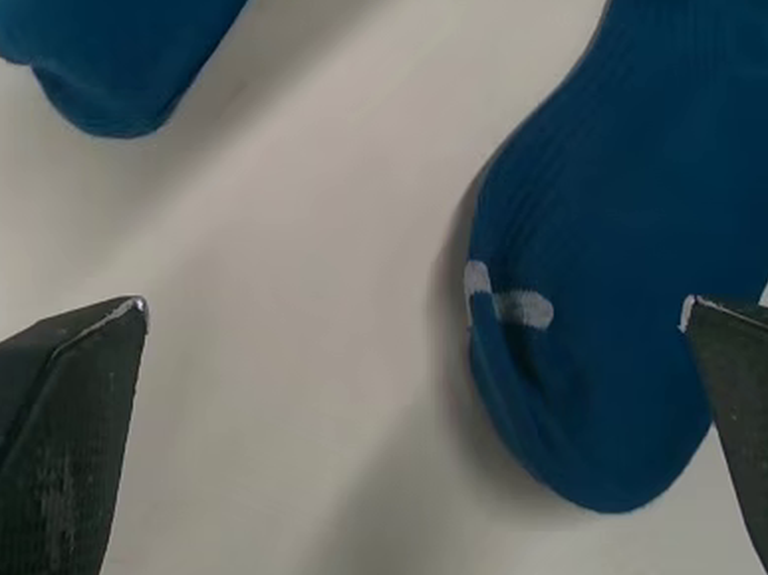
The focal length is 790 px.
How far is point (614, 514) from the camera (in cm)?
15.3
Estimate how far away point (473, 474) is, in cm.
16.0
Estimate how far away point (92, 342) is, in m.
0.080
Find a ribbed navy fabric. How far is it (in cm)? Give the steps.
Location: (661, 177)
Edges: (516, 134), (765, 283)
Span in pixels = √((765 - 516)² + (283 - 134)²) = 290 px
Actual span ≈ 7.6 cm
Distance from the camera = focal length · actual span / span in pixels = 790 · 7.6 / 290 = 20.7 cm
